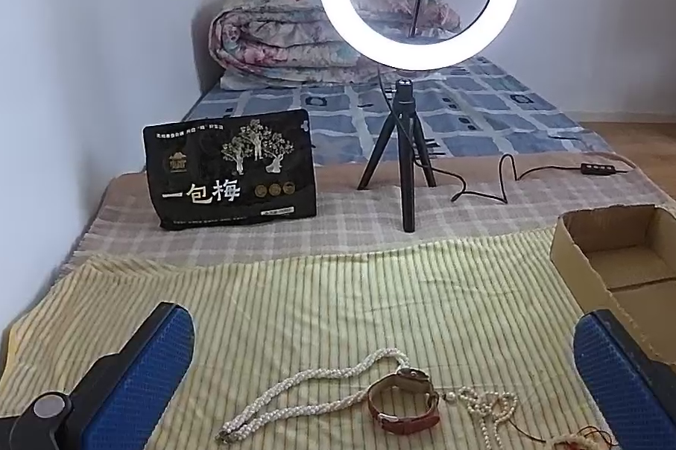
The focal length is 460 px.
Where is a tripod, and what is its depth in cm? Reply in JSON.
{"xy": [406, 137], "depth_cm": 62.8}
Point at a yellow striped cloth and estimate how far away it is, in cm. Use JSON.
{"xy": [303, 305], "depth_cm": 47.8}
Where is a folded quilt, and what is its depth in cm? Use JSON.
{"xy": [303, 28], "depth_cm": 125.7}
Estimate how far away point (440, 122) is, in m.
1.065
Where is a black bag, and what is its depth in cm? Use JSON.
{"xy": [229, 171], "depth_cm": 60.3}
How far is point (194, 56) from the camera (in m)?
1.218
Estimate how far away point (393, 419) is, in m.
0.333
